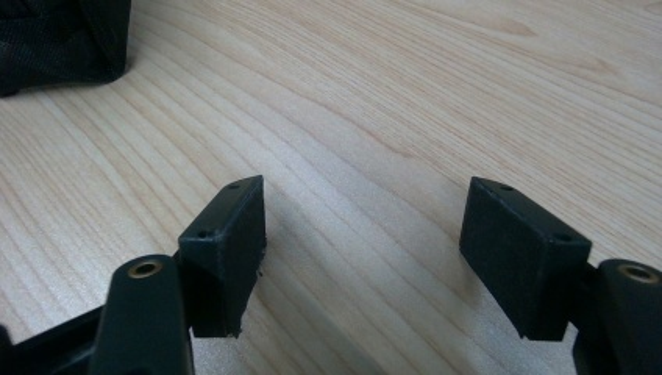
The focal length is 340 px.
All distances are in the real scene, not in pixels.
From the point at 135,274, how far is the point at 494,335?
90 millimetres

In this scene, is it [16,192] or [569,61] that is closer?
[16,192]

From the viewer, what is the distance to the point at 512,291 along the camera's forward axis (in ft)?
0.235

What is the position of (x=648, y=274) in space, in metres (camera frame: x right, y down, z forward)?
(0.057, 0.015, 0.060)

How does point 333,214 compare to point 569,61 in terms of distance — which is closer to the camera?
point 333,214

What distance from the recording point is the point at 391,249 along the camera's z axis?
0.344ft

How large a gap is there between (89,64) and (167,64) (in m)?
0.028

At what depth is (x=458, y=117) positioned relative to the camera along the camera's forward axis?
0.430 feet

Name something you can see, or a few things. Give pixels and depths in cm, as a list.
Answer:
- pouch [55, 38]: 12.0 cm

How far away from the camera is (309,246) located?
106mm

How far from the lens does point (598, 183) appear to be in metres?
0.116

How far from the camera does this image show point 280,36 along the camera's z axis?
0.155 m

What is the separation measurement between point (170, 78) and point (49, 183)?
2.35 inches

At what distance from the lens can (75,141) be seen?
0.126m

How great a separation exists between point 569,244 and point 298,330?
6.8 cm

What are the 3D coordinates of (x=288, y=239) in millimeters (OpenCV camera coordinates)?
(-13, 16, 107)

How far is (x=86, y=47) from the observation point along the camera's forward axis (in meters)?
0.128
